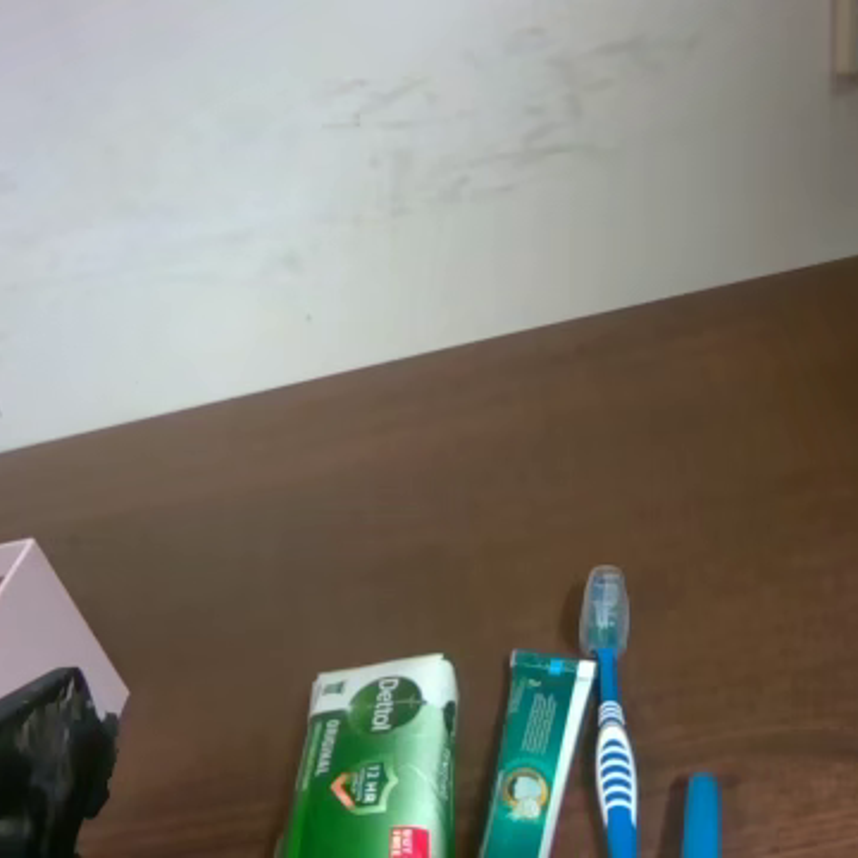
Which side of the green toothpaste tube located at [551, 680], left or right, should a spoon go if it must sit between the green toothpaste tube and the green Dettol pack in the picture?
(A) left
(B) right

(A)

Which of the green Dettol pack or the green toothpaste tube could be slid left, as the camera sees it, without getting any closer to the other?
(A) the green Dettol pack
(B) the green toothpaste tube

(A)

